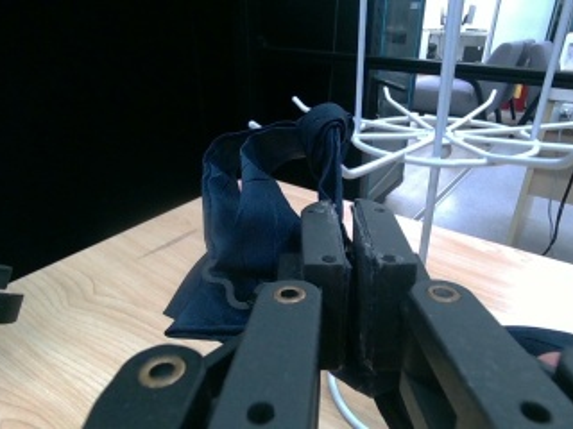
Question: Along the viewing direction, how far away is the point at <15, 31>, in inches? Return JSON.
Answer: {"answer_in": 35.6}

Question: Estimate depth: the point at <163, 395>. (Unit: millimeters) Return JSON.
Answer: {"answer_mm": 54}

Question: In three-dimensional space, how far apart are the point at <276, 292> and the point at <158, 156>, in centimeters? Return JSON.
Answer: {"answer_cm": 132.1}

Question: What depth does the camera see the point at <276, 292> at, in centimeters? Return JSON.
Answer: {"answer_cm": 7.3}

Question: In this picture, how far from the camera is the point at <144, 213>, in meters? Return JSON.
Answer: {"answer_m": 1.329}

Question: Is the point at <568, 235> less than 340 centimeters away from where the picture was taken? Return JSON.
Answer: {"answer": true}

